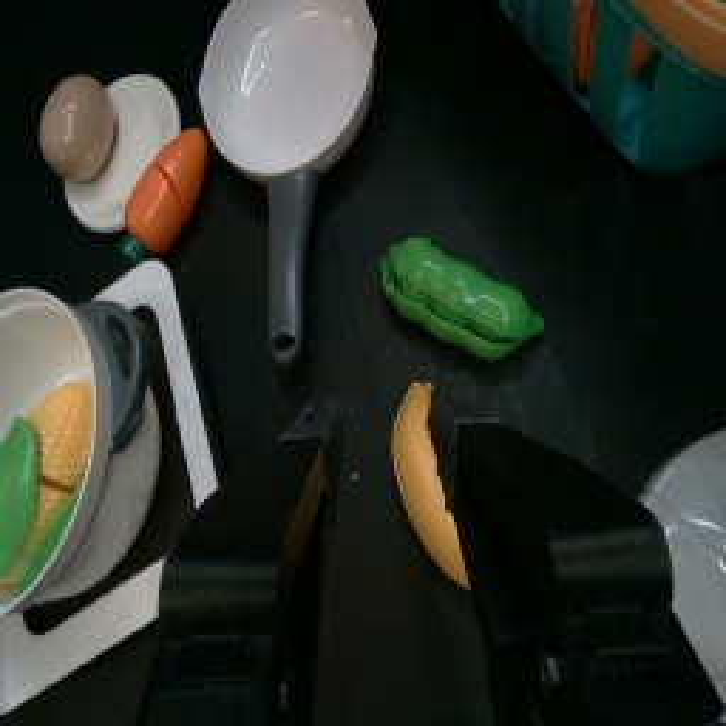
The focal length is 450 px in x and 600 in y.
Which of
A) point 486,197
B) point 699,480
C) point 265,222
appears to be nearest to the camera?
point 699,480

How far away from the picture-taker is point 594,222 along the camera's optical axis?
0.820 ft

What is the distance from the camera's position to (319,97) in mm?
298

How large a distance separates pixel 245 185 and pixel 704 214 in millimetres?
281

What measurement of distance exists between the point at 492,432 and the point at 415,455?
113mm

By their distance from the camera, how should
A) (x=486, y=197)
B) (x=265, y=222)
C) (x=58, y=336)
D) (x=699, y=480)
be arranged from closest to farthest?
(x=699, y=480), (x=58, y=336), (x=486, y=197), (x=265, y=222)

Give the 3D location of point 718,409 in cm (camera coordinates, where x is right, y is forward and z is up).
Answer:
(17.3, 21.4, -1.7)

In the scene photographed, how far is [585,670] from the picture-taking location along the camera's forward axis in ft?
0.216

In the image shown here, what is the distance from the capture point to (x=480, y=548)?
11.3 centimetres

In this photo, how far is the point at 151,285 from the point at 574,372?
25.1 centimetres

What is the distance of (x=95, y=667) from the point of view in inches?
10.09

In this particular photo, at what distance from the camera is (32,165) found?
0.372m

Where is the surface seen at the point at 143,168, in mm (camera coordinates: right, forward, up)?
(-163, 329, 109)

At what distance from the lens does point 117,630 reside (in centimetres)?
23.4

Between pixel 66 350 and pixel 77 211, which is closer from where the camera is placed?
pixel 66 350

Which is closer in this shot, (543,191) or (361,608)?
(361,608)

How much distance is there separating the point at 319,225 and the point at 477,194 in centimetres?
10.2

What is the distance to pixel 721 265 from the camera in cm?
22.9

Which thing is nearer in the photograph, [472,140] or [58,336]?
[58,336]

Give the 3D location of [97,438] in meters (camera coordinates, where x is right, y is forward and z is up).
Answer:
(-0.117, 0.195, -0.024)

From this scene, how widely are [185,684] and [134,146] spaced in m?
0.347

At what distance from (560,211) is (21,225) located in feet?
1.330

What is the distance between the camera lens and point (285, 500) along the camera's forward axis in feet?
0.284
